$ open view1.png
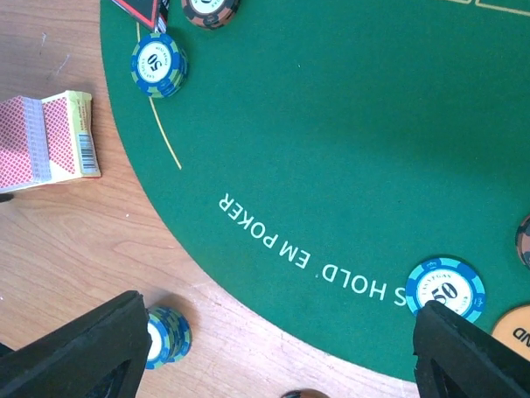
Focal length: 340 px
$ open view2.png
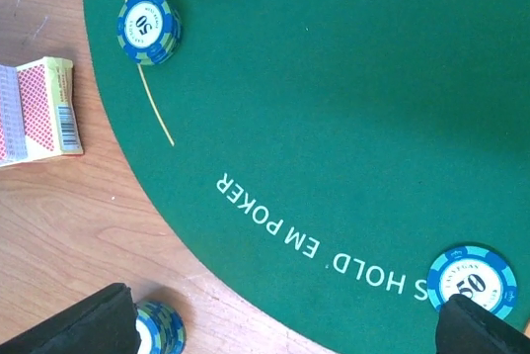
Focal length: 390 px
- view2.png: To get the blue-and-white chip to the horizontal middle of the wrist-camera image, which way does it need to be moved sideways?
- Left
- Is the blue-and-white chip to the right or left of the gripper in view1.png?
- Right
